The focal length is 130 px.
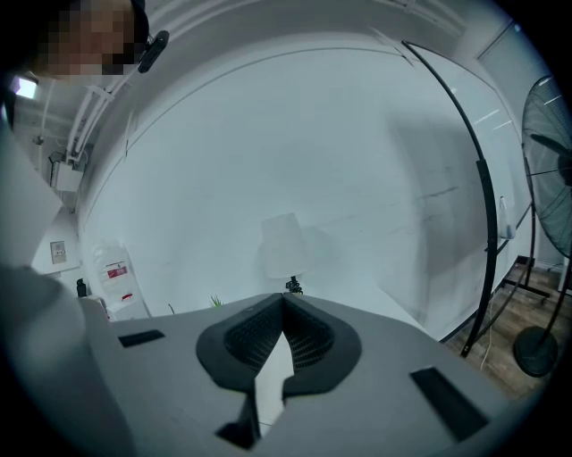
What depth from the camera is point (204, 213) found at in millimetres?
585

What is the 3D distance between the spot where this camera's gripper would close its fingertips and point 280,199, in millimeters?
462

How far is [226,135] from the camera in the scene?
0.566 meters

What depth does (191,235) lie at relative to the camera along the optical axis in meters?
0.596

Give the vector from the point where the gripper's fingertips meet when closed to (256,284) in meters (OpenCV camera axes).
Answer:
(-0.119, 0.200, 0.451)

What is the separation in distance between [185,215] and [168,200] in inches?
6.97

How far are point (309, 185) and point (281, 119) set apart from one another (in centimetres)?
35.3

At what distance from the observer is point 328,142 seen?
0.508m

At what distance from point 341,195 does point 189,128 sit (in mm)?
922

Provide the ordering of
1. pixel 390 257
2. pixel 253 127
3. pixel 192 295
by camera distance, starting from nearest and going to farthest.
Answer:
pixel 390 257, pixel 253 127, pixel 192 295

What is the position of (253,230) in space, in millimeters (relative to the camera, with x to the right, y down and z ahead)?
(-135, 17, 555)

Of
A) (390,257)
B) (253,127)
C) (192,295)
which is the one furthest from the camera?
(192,295)

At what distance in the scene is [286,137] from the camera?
0.530m

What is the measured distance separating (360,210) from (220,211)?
60.1cm

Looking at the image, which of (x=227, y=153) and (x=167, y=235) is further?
(x=167, y=235)

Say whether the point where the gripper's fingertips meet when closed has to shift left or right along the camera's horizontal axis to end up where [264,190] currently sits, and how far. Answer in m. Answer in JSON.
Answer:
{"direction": "left", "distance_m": 0.083}

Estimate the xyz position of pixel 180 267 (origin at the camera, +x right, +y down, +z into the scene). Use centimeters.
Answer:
(-57.0, 22.2, 61.1)

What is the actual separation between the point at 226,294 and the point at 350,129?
95.5 cm

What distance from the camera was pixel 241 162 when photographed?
0.557 meters

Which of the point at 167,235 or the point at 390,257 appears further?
the point at 167,235

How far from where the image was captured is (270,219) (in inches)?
16.05

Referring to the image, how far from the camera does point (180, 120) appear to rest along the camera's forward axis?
2.005 feet

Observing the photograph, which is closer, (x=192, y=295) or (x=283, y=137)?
(x=283, y=137)

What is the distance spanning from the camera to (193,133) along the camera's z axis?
0.594 m

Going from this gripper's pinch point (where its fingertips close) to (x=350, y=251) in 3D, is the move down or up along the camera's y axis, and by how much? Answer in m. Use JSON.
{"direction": "down", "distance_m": 0.046}

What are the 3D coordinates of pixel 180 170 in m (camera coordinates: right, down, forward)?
(-0.579, -0.314, 0.605)

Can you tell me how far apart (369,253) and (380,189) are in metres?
0.269
